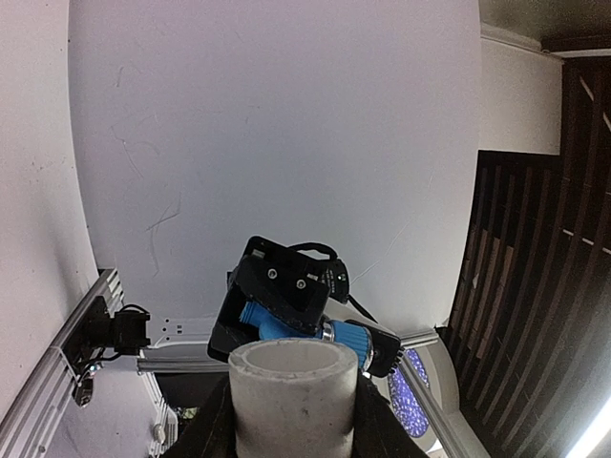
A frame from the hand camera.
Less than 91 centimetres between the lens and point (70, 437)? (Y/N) Y.
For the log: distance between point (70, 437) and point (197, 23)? roughly 84.1 centimetres
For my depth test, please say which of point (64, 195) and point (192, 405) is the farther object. Point (192, 405) is further.
